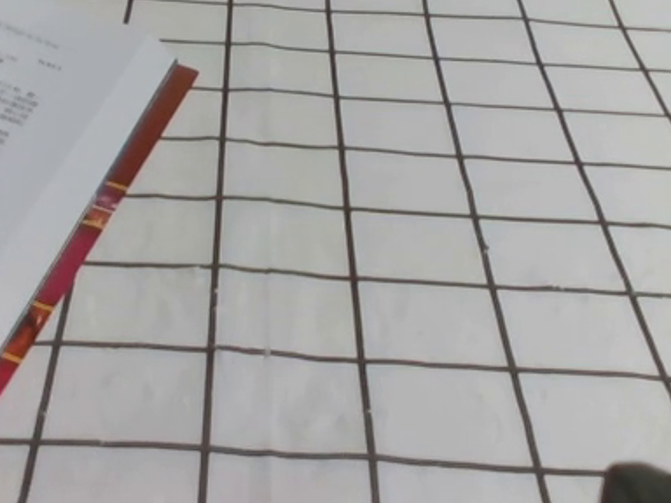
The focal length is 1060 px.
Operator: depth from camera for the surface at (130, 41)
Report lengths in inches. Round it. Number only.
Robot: 17
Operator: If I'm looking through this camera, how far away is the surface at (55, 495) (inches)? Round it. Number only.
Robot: 11
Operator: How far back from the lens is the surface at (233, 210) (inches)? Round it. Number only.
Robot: 15
